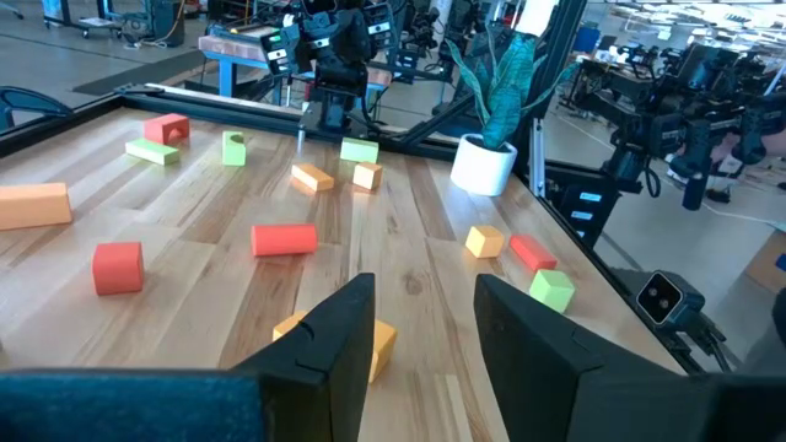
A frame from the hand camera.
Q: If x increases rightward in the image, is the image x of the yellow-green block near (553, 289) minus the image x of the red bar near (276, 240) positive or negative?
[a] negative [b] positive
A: b
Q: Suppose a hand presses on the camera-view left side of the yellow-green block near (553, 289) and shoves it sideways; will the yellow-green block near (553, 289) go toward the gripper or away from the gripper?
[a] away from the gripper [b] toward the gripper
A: a
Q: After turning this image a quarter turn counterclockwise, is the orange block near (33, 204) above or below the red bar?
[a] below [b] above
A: a
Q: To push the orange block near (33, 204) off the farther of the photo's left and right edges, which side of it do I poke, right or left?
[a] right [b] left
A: b
